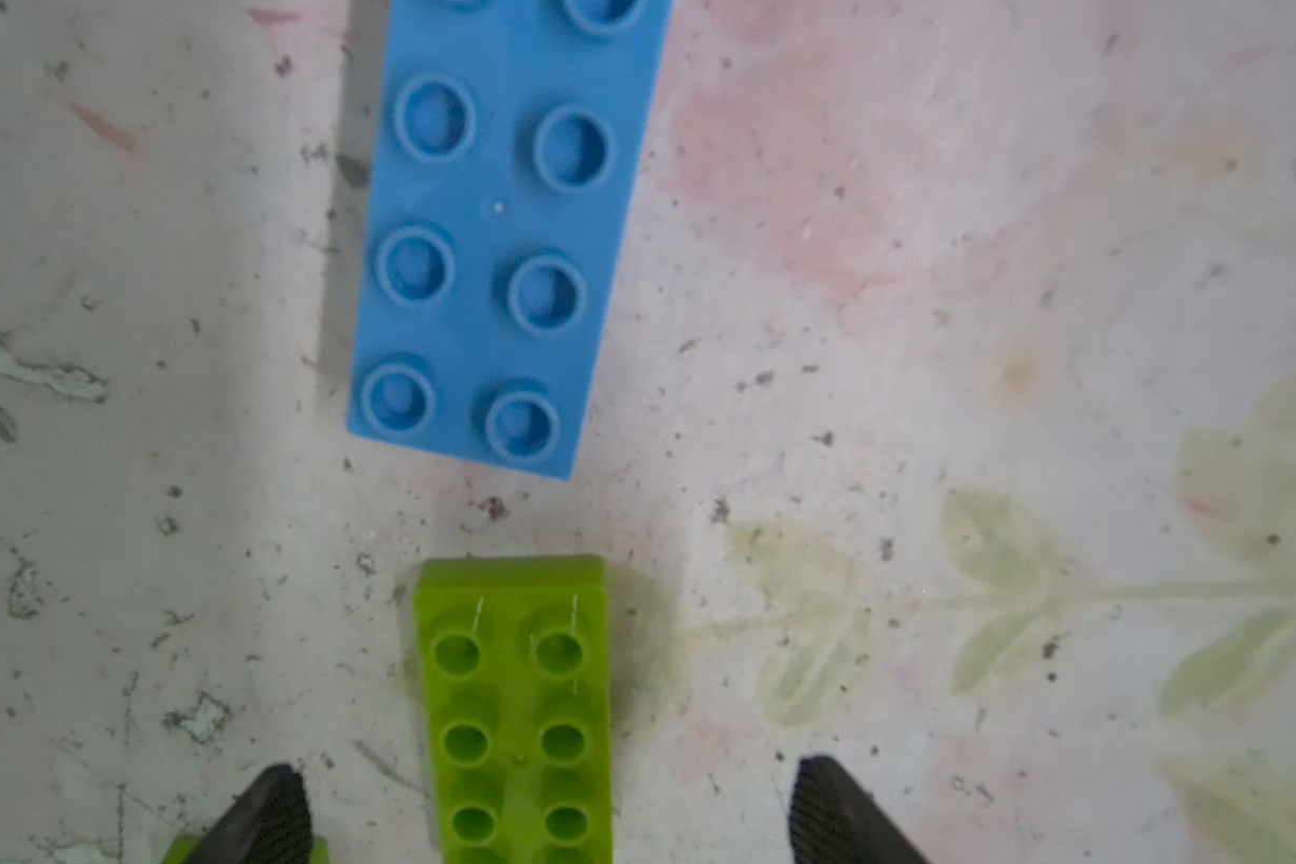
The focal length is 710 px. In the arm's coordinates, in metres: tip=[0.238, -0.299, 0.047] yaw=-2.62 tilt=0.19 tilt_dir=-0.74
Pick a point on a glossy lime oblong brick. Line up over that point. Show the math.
Glossy lime oblong brick: at (516, 738)
Where the gripper would land: (560, 691)
Offset right in the picture ≈ -0.007 m
Offset up in the picture ≈ -0.011 m
Picture right, in the arm's axes = (cos(yaw), sin(yaw)) = (cos(-2.62), sin(-2.62)) = (-0.867, -0.498)
Picture up, in the arm's axes = (-sin(yaw), cos(yaw)) = (0.498, -0.867)
Move = offset right × picture right + offset up × picture up = -0.007 × (-0.867, -0.498) + (-0.011) × (0.498, -0.867) = (0.001, 0.013) m
Goal = tip + move = (0.238, -0.299) + (0.001, 0.013) = (0.239, -0.286) m
Distance to move = √(0.001² + 0.013²) = 0.013 m
Lined up before moving (within 0.02 m)? 0.013 < 0.02, so yes
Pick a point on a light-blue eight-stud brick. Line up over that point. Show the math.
Light-blue eight-stud brick: at (511, 165)
Where the gripper would land: (560, 691)
Offset right in the picture ≈ -0.005 m
Offset up in the picture ≈ 0.076 m
Picture right, in the arm's axes = (cos(yaw), sin(yaw)) = (cos(-2.62), sin(-2.62)) = (-0.867, -0.498)
Picture up, in the arm's axes = (-sin(yaw), cos(yaw)) = (0.498, -0.867)
Move = offset right × picture right + offset up × picture up = -0.005 × (-0.867, -0.498) + 0.076 × (0.498, -0.867) = (0.042, -0.063) m
Goal = tip + move = (0.238, -0.299) + (0.042, -0.063) = (0.280, -0.362) m
Distance to move = √(0.042² + (-0.063)²) = 0.076 m
Lined up before moving (within 0.02 m)? 0.076 ≥ 0.02, so no
